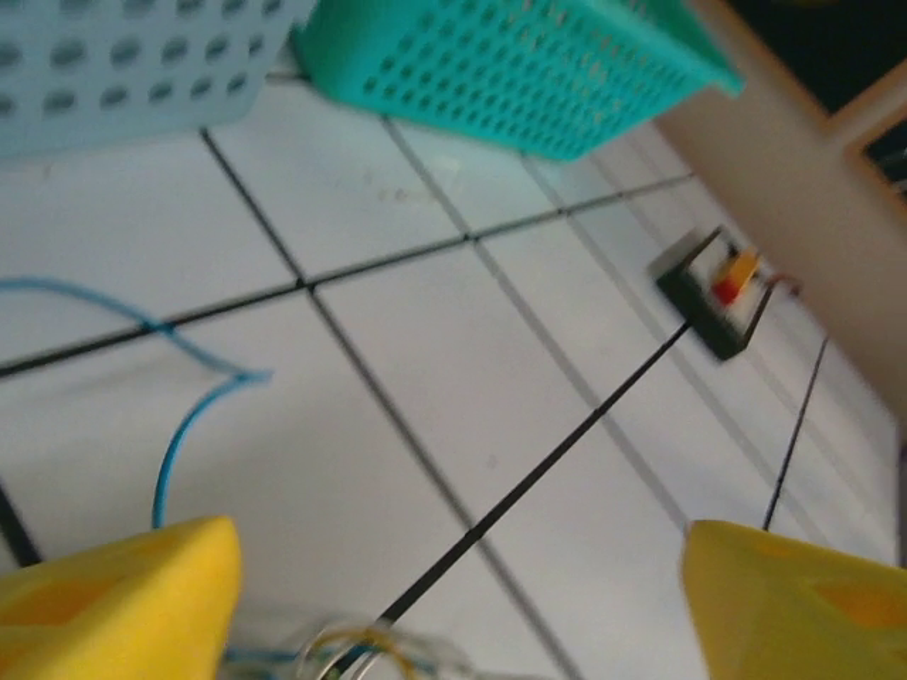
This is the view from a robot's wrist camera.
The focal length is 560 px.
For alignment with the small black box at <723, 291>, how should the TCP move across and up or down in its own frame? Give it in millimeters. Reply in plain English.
The alignment correction needed for the small black box at <723, 291> in the gripper frame is 175 millimeters to the right and 59 millimeters down.
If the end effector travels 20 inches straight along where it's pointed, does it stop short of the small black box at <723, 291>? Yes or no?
No.
